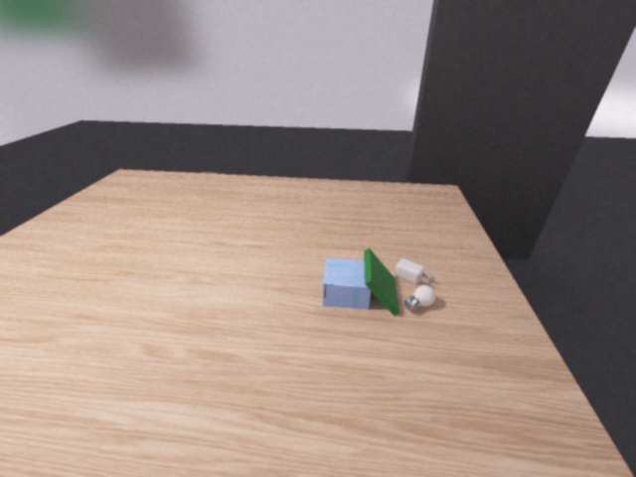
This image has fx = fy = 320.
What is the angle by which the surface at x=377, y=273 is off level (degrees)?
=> 51°.
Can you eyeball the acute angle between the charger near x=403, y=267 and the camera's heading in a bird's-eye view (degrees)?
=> 52°.
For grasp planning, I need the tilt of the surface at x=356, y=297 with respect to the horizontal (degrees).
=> 90°.
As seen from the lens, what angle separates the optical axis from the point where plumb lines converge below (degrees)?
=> 57°.
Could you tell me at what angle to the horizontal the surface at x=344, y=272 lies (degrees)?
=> 0°.
